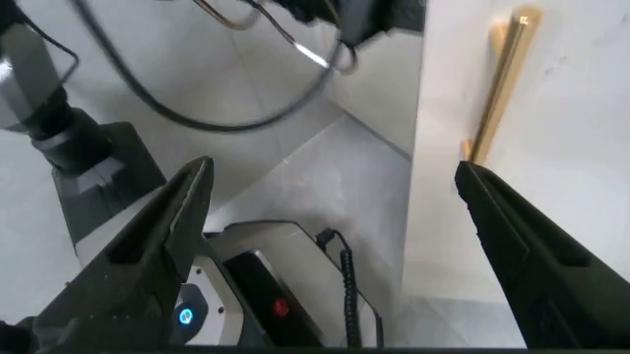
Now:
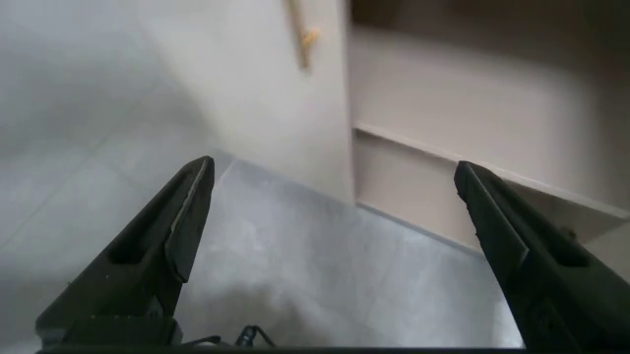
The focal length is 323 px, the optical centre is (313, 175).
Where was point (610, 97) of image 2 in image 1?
out of view
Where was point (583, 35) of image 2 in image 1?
out of view
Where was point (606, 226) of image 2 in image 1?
out of view
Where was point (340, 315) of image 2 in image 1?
[397, 278]
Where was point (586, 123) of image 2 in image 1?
out of view
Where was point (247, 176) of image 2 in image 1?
[349, 133]
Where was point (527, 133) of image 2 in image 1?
out of view
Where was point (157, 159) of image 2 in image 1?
[283, 86]
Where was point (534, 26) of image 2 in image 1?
out of view
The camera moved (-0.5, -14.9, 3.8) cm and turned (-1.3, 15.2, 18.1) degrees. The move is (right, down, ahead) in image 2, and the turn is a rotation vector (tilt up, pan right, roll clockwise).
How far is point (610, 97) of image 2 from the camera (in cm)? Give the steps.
Same point in image 1: out of view, so can't triangulate
Estimated depth ≈ 48.8 cm
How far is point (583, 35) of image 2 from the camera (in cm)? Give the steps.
Same point in image 1: out of view, so can't triangulate
Estimated depth ≈ 55.3 cm
